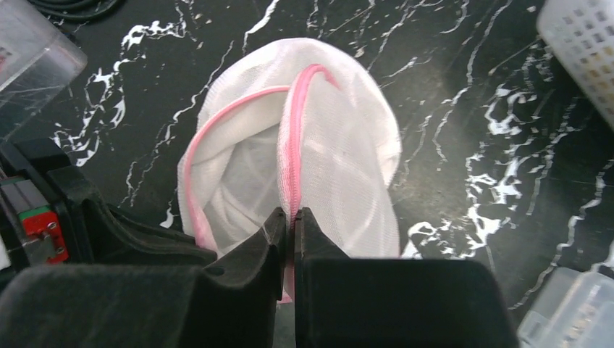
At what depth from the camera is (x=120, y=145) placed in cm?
29.7

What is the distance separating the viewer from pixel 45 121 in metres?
0.306

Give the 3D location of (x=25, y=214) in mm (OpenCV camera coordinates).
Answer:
(-85, 11, 94)

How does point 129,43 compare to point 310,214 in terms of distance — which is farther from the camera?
point 129,43

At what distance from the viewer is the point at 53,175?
0.368 feet

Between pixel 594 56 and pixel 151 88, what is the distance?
1.157 ft

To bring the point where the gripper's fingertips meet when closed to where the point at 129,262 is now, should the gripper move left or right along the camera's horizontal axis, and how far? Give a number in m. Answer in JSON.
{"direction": "left", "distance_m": 0.073}

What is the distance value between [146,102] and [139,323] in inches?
12.21

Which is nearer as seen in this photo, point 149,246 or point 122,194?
point 149,246

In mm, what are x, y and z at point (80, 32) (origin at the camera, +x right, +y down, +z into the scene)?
(-223, -142, 305)

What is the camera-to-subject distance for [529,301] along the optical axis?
254mm

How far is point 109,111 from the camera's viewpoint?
299 mm

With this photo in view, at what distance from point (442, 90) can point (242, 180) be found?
187 mm

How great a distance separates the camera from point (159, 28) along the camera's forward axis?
296 mm

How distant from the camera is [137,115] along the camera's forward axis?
0.296 meters

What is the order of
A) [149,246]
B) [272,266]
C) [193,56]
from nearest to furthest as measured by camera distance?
[272,266] → [149,246] → [193,56]

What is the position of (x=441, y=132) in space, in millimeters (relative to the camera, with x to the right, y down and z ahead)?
(114, -38, 266)

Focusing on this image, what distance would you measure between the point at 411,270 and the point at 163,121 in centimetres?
30.4

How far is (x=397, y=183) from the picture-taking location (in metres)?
0.268

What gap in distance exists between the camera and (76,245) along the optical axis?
107 millimetres

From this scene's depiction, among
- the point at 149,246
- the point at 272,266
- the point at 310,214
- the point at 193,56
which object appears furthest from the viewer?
the point at 193,56

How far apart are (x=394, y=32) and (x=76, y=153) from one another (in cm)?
31.8

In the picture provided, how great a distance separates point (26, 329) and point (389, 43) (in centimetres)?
29.3

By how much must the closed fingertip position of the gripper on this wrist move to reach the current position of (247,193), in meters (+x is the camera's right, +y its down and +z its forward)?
(-0.044, -0.004, 0.123)

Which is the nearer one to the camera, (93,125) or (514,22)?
(514,22)

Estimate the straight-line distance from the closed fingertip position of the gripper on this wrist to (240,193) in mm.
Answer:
133

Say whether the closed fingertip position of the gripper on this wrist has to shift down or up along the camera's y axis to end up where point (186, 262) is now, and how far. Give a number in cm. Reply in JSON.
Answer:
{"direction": "down", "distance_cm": 3.2}
